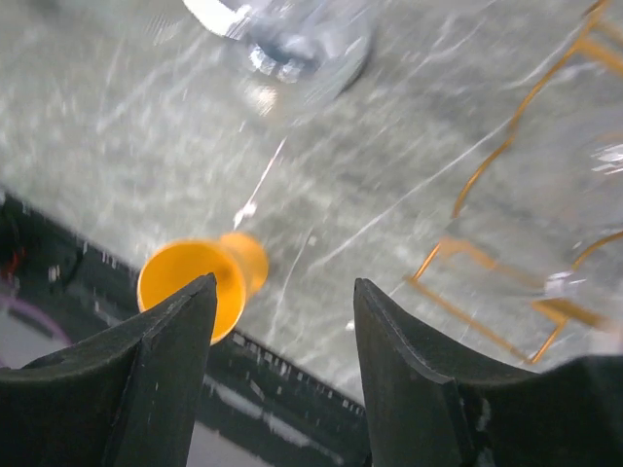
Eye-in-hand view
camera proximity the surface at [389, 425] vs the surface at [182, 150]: the surface at [389, 425]
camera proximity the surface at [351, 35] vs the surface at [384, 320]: the surface at [384, 320]
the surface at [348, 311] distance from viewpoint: 19 inches
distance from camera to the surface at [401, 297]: 19 inches
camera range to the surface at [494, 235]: 19 inches
